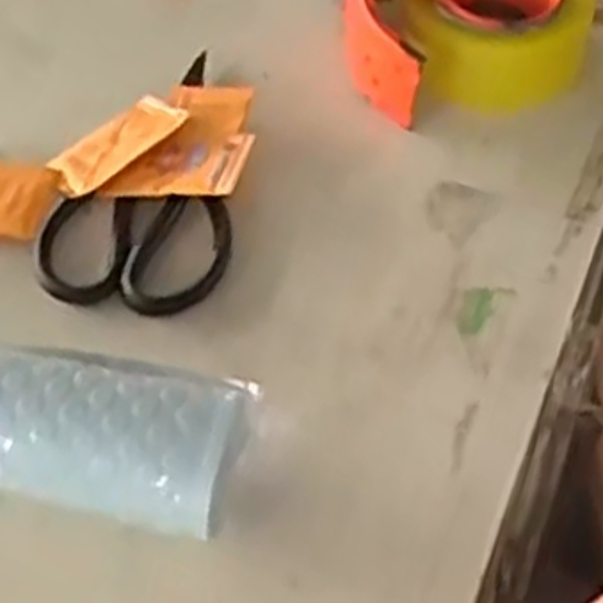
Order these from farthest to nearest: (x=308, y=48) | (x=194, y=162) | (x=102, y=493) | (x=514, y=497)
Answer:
(x=308, y=48) → (x=194, y=162) → (x=514, y=497) → (x=102, y=493)

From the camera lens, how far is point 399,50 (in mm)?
716

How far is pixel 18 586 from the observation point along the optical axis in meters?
0.544

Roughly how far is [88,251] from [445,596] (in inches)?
10.35

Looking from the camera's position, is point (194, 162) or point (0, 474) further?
point (194, 162)

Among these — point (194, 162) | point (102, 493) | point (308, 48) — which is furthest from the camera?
point (308, 48)

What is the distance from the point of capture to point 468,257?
691 mm

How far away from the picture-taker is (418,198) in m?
0.719

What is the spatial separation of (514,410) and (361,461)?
0.292 feet

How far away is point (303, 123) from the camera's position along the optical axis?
2.490ft

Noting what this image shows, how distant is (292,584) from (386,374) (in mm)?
127

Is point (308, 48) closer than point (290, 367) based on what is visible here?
No

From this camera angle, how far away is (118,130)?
73.0 cm

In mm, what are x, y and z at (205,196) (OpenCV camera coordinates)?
(-54, -59, 684)

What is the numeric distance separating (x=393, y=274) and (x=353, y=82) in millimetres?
163

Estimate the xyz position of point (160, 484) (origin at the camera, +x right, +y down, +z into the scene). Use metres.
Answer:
(-0.060, 0.078, 0.532)

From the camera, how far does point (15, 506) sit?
0.555 metres

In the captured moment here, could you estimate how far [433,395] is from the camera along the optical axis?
0.619 m

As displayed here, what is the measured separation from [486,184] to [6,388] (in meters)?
0.327

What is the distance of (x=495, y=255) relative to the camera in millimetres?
693

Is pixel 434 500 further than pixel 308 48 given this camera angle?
No

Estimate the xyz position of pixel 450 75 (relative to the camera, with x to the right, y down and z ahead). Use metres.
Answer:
(0.095, -0.144, 0.764)

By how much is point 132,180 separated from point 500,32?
25.3 cm
